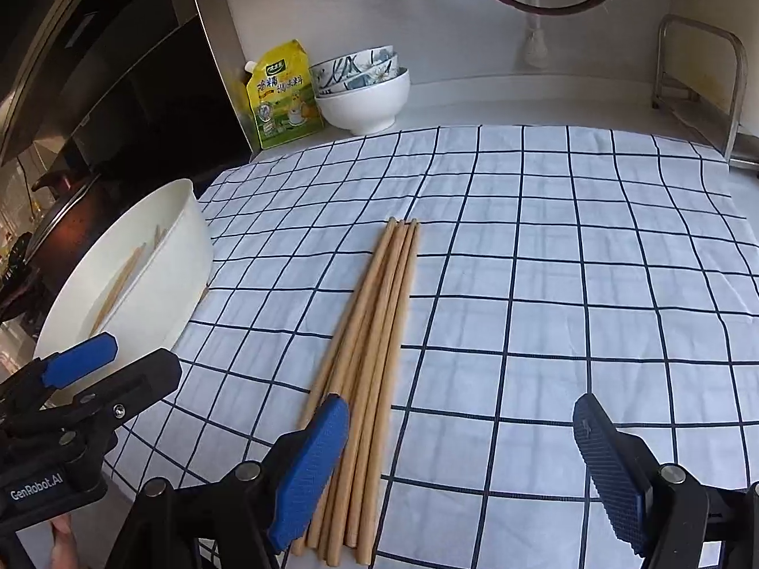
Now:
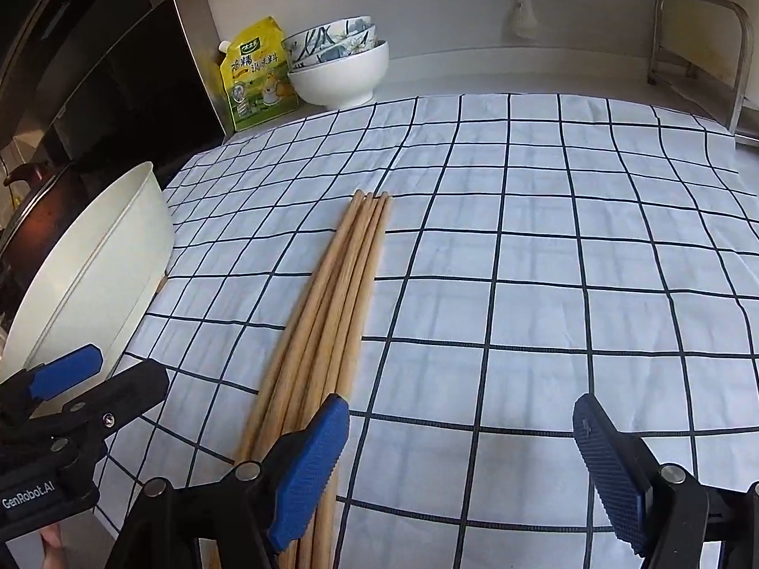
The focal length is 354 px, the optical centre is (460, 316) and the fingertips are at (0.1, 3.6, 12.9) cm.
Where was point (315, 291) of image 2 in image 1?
[358, 305]
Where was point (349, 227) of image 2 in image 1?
[385, 250]
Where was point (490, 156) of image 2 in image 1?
[507, 186]
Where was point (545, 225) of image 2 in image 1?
[554, 251]
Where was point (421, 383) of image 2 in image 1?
[451, 383]
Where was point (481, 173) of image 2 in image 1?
[499, 202]
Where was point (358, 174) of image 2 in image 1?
[388, 200]
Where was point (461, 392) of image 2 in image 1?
[485, 391]
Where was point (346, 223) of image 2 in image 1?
[382, 246]
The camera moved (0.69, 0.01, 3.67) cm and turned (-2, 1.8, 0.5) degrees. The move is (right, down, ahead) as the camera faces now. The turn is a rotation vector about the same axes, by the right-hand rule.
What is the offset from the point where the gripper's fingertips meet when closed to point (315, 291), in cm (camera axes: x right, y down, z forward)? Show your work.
Match in image 1: (358, 305)
Lens distortion: too large to triangulate
Depth by eye ≈ 17.8 cm
Right of the camera ≈ -7.8 cm
Down from the camera ≈ -1.3 cm
Offset = (right, down, depth) − fingertips = (-7.8, -1.3, 17.8) − (0.1, 3.6, 12.9) = (-7.9, -4.9, 4.9) cm
Is that point where the fingertips would close? no
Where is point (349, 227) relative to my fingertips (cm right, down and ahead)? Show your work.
Match in image 1: (385, 250)
Lens distortion: too large to triangulate
Depth by eye ≈ 21.0 cm
Right of the camera ≈ -7.0 cm
Down from the camera ≈ -5.6 cm
Offset = (right, down, depth) − fingertips = (-7.0, -5.6, 21.0) − (0.1, 3.6, 12.9) = (-7.1, -9.2, 8.1) cm
Is that point where the fingertips would close? no
